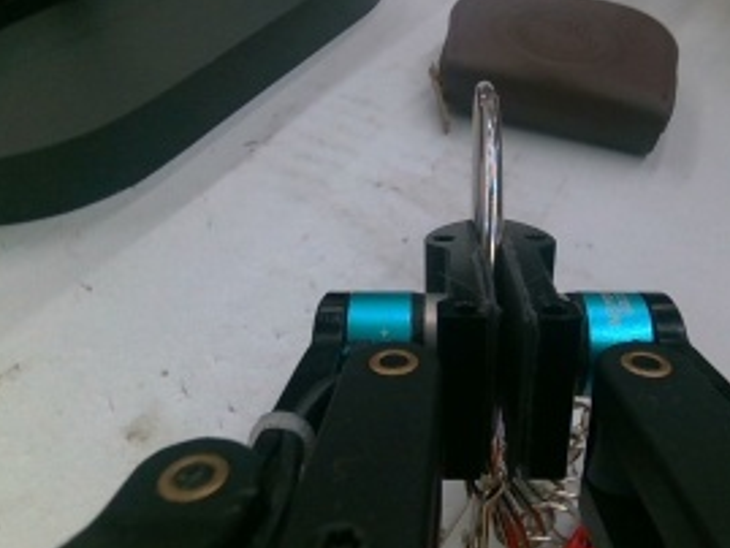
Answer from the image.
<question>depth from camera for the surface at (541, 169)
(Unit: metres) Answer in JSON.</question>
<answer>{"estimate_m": 0.246}</answer>
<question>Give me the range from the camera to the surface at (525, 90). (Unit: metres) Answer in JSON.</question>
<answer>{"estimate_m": 0.245}</answer>
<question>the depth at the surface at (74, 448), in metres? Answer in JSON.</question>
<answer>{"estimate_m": 0.177}</answer>
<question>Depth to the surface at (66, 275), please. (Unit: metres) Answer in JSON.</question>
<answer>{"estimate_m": 0.215}</answer>
